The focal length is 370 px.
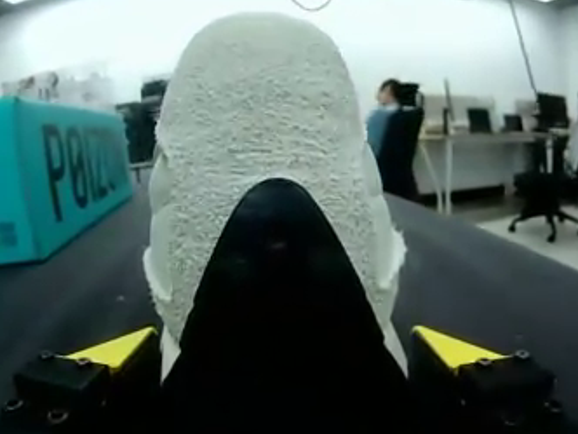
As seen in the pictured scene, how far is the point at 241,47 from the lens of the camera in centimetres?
8.5

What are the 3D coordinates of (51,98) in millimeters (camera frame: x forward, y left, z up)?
(2766, 2204, 1088)

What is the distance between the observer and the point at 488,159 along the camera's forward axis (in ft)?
11.617

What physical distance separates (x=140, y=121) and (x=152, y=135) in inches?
6.22

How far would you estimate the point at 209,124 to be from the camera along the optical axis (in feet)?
0.280

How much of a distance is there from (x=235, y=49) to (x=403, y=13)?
3.808m

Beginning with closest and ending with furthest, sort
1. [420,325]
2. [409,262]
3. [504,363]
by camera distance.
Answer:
[504,363], [420,325], [409,262]

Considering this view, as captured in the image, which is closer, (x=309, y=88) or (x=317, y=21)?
(x=309, y=88)

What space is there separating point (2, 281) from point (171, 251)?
0.267 m

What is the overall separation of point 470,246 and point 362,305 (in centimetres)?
20.6

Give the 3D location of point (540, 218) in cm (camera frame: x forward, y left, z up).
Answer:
(267.9, -220.2, -2.6)

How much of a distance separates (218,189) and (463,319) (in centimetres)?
13.3

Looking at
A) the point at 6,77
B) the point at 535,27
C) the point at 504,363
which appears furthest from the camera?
the point at 535,27

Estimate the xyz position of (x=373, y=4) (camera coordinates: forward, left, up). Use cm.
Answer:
(307.2, -82.3, 205.3)

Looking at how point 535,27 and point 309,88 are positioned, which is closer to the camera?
point 309,88

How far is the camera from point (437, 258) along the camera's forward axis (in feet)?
0.770

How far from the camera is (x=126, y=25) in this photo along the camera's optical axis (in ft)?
9.051

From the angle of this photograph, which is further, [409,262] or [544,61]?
[544,61]

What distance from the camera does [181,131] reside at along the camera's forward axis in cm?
8.7

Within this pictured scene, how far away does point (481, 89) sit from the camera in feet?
11.150

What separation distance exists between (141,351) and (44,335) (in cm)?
11.6

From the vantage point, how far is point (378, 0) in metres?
3.073

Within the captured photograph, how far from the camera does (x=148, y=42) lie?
2.828 metres
